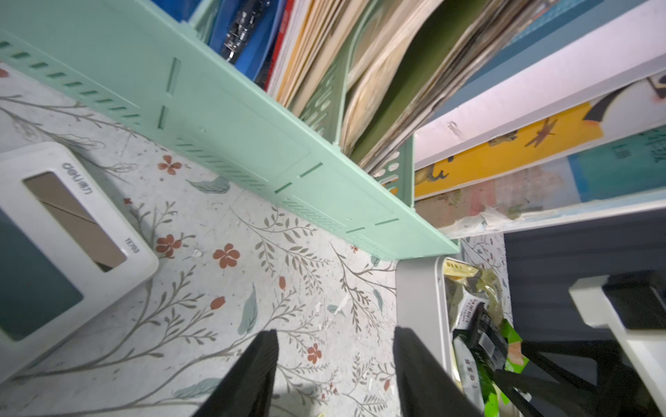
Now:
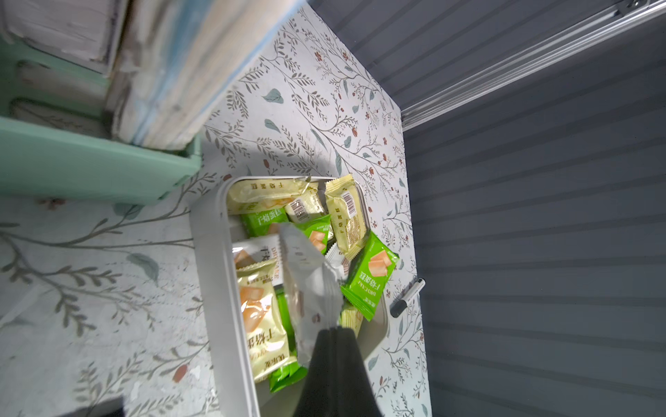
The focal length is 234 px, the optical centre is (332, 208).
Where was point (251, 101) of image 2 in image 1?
hidden
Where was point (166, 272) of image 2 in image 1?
[385, 307]
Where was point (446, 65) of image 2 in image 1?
hidden
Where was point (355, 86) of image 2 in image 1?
hidden
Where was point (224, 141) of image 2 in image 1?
hidden
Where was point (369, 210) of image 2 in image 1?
hidden
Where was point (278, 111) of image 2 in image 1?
hidden
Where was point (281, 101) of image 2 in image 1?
hidden
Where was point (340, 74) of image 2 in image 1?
hidden
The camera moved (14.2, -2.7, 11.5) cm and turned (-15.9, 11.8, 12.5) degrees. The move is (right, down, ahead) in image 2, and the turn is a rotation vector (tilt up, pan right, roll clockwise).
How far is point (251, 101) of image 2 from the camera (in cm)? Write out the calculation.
In image 1: hidden, so can't triangulate
Estimated depth ≈ 26.6 cm
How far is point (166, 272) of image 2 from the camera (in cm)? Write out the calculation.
In image 1: (385, 307)
Lens distortion: small
Without the rotation = (385, 307) rotated by (15.9, -11.8, -12.5) degrees = (346, 228)
Parallax in x = 346 - 166 = 180 px
Pixels from centre = 346 - 332 = 14 px
Depth = (focal length × move right - pixels from centre × move ahead) / parallax = (234 × 14.2 - 14 × 11.5) / 180 = (3322.8 - 161) / 180 = 3161.8 / 180 = 17.6 cm
